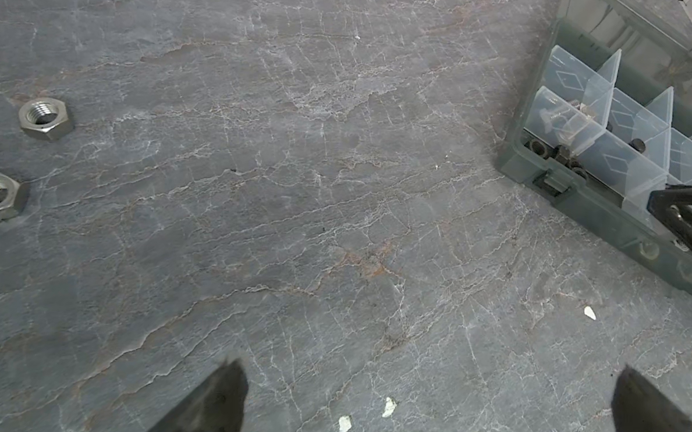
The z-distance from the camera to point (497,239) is 326 mm.
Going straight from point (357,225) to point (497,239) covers 123 mm.
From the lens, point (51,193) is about 290 mm away.
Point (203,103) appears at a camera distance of 325 mm.
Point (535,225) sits 337 mm from the camera.
